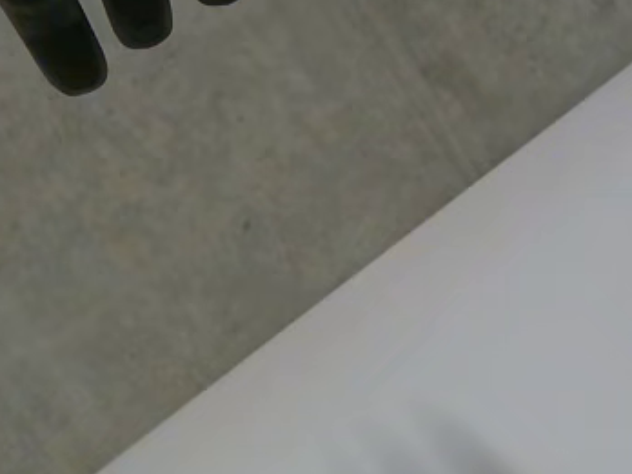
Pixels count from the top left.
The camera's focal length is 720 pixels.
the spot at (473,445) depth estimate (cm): 34.6
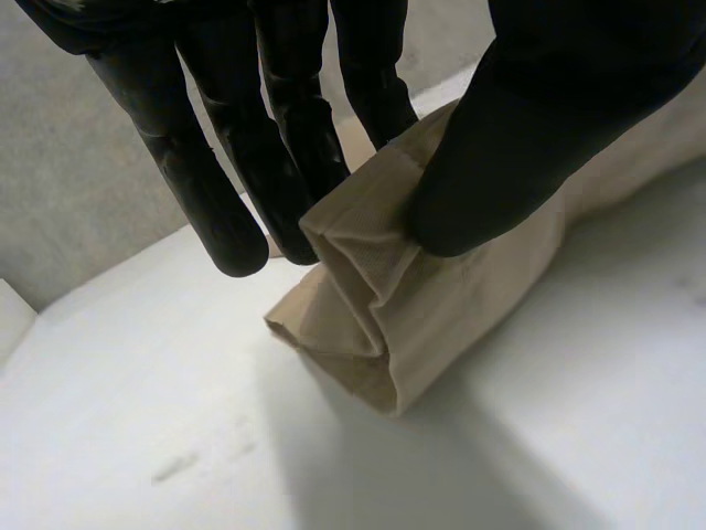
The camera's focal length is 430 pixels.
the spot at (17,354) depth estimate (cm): 56.4
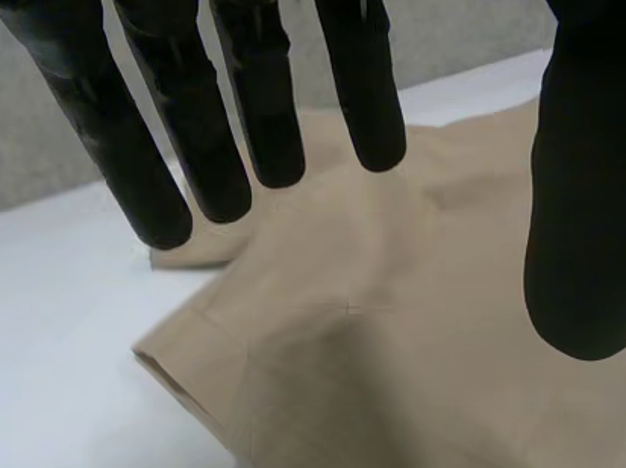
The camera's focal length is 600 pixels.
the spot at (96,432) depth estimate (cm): 27.9
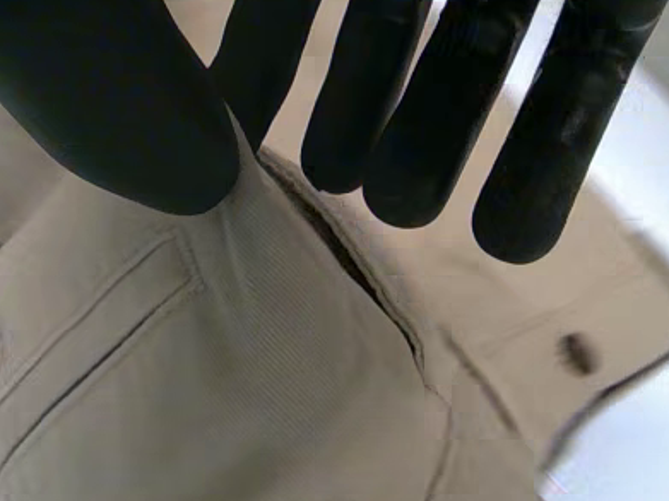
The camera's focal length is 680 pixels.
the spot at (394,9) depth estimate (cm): 13.9
